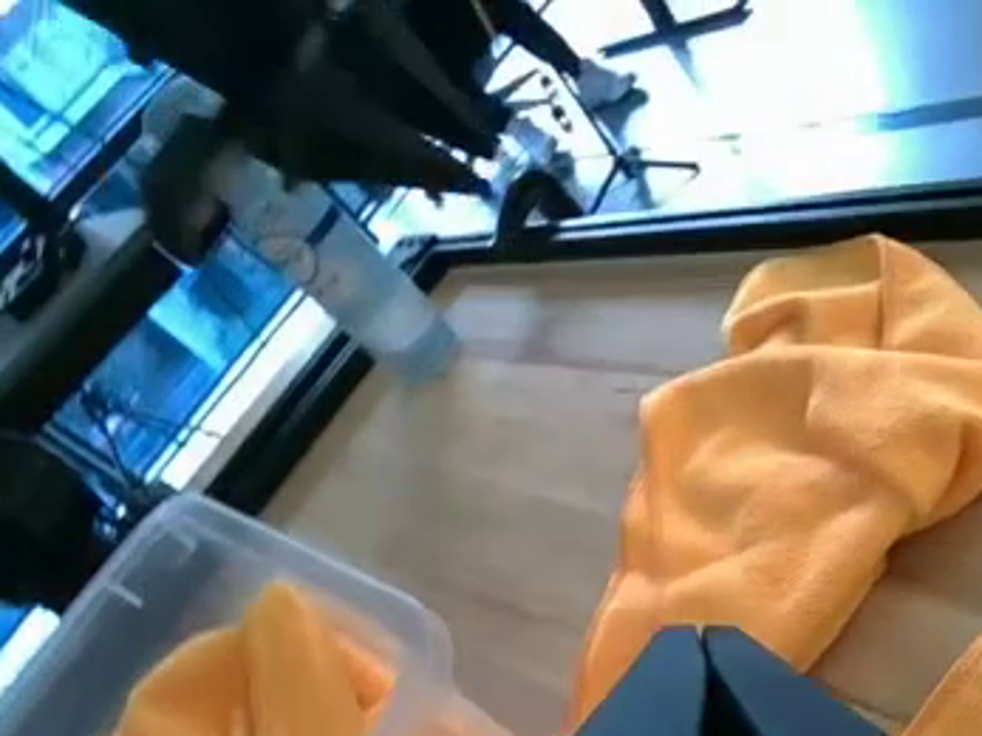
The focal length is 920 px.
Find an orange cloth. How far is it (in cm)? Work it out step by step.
Position in the image: (827, 440)
Edge pixels: (580, 673), (959, 287)
Apparent size = sqrt((959 - 580)**2 + (673 - 287)**2) = 541 px
Physical size ~ 23.2 cm
Depth = focal length * physical size / apparent size = 920 * 23.2 / 541 = 39.5 cm
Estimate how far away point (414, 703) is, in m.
0.223
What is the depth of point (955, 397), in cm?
33.8
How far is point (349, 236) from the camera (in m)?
0.619
